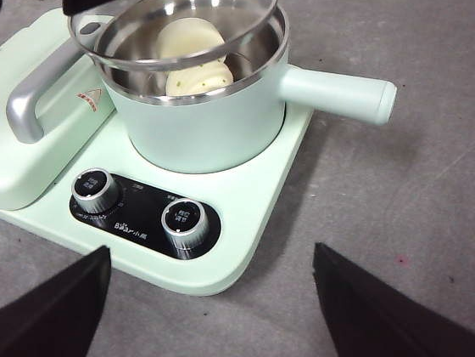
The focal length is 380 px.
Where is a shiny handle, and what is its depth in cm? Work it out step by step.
Position in the image: (362, 99)
Opposite edges: (281, 82), (393, 105)
Size in the image = √((393 - 281)² + (105 - 82)²) = 114 px
Actual size ≈ 8.0 cm
Distance from the camera = focal length × actual size / size in the image = 380 × 8.0 / 114 = 26.7 cm
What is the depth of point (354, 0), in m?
0.558
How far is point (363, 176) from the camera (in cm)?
36.8
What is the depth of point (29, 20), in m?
0.653
